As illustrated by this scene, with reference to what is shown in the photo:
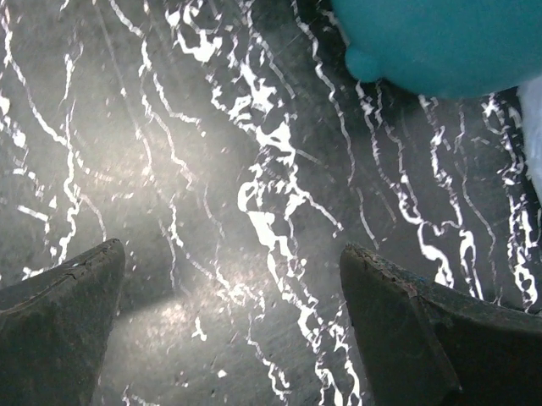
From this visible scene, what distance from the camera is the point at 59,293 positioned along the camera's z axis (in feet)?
0.294

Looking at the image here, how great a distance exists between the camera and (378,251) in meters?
0.312

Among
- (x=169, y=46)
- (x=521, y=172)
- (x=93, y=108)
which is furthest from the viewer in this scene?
(x=521, y=172)

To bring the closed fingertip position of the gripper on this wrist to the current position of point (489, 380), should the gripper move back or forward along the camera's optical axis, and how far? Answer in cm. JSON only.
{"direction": "back", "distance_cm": 8.3}

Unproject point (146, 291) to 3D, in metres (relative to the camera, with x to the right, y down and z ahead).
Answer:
(-0.080, 0.057, 0.229)

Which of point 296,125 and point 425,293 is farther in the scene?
point 296,125

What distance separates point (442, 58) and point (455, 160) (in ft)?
0.455

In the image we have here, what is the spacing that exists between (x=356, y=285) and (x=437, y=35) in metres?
0.184

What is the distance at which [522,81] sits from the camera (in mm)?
256

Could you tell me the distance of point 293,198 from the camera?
0.281 m

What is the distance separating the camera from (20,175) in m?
0.202

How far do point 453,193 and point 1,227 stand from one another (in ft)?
1.188

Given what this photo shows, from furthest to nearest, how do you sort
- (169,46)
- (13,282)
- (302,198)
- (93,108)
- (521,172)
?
1. (521,172)
2. (302,198)
3. (169,46)
4. (93,108)
5. (13,282)

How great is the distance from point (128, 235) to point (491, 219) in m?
0.340

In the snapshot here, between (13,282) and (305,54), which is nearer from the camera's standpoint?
(13,282)

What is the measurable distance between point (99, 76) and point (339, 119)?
0.603 feet

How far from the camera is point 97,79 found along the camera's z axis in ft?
0.740

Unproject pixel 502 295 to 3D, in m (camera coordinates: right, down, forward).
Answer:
(0.224, 0.090, 0.374)

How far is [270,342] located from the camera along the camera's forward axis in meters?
0.264

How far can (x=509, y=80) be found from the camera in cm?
25.5

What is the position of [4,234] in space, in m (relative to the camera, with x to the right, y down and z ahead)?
(-0.154, 0.018, 0.196)

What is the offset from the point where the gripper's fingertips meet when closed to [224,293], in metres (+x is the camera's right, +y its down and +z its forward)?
(-0.016, 0.043, 0.103)

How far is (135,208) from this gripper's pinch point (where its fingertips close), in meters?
0.109

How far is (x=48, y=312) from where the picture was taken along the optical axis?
0.276ft

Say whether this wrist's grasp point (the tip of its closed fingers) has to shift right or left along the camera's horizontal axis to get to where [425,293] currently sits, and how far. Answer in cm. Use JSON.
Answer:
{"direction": "right", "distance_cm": 5.4}

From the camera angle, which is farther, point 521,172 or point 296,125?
point 521,172

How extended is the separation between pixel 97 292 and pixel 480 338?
106 mm
